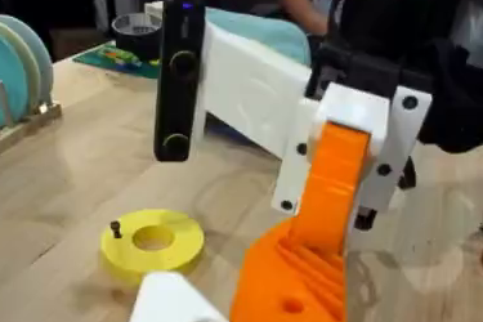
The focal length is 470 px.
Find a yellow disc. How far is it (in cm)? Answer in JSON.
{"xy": [160, 244], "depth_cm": 43.2}
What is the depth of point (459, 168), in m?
0.611
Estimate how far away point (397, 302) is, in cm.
40.2
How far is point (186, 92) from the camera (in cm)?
28.6
